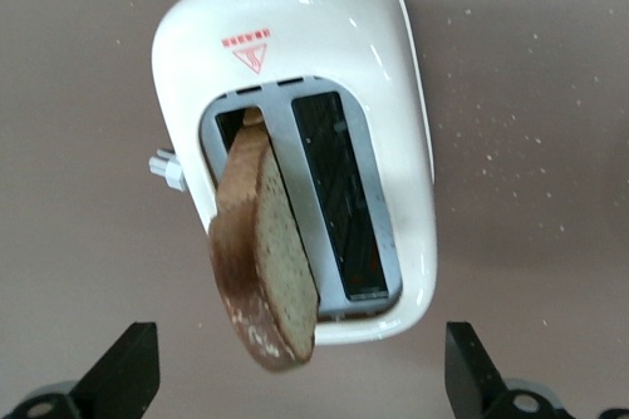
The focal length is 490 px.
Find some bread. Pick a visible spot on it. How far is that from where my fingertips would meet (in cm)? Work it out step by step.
Where the fingertips would meet: pixel (303, 332), depth ≈ 16.4 cm
Bread: pixel (261, 269), depth ≈ 20.4 cm
Forward = object depth - fingertip depth = 20.4 - 16.4 = 4.0 cm
Right of the fingertips ≈ -2.0 cm
Down from the fingertips ≈ -1.2 cm
Distance = √(forward² + right² + down²) = √(4.0² + (-2.0)² + (-1.2)²) = 4.6 cm
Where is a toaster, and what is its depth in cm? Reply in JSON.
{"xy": [300, 37], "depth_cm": 22.3}
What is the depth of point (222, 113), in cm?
25.5
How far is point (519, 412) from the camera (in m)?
0.100
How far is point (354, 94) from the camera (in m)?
0.235
